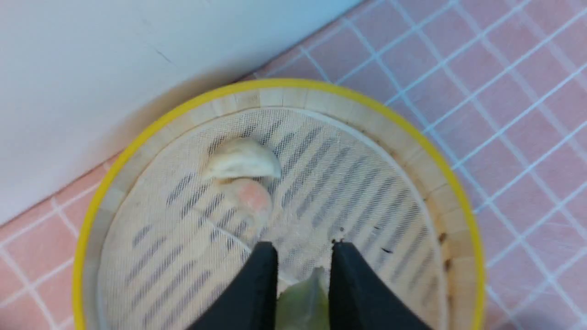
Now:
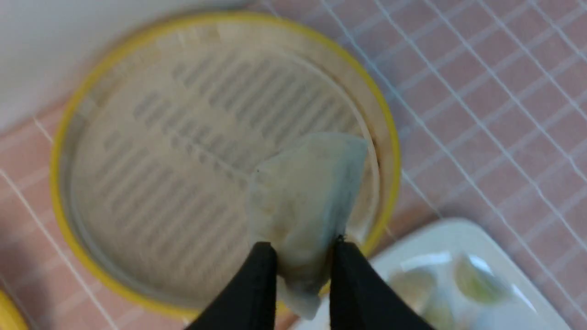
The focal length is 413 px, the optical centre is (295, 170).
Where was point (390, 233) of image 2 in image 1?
out of view
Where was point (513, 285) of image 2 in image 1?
out of view
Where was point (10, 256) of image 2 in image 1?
out of view
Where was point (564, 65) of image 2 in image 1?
out of view
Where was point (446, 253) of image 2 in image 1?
out of view
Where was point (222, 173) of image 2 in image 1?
hidden
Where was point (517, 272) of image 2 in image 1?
out of view
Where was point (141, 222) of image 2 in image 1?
out of view
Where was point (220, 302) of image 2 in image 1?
on the gripper
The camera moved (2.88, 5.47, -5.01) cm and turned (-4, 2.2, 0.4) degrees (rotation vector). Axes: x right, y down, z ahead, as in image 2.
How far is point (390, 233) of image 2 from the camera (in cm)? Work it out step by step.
In image 1: out of view, so can't triangulate
Estimated depth ≈ 37.1 cm
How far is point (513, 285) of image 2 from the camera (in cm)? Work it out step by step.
In image 1: out of view, so can't triangulate
Estimated depth ≈ 35.3 cm
